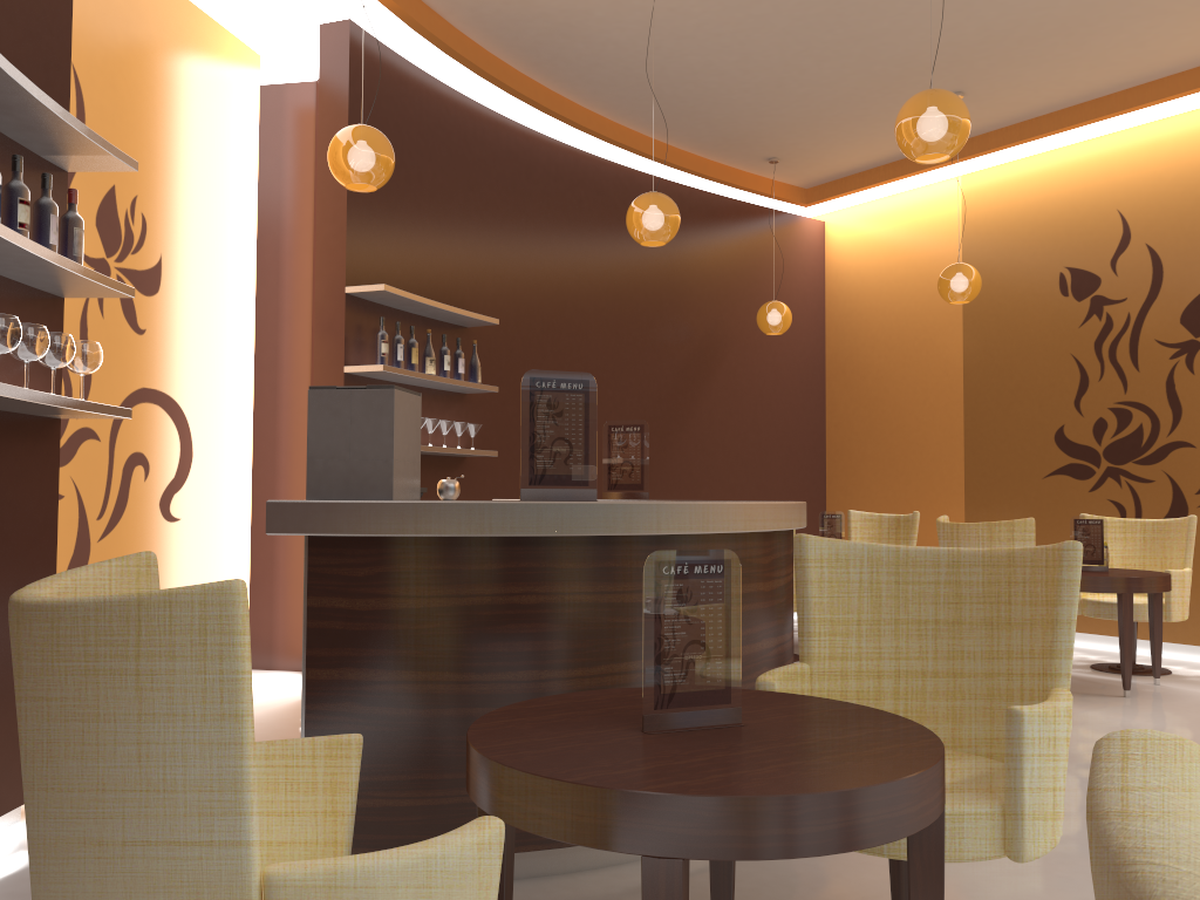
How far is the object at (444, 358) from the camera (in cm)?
650.5
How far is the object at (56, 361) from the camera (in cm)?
334.3
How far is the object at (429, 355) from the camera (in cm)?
636.5
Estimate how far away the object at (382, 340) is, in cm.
588.6
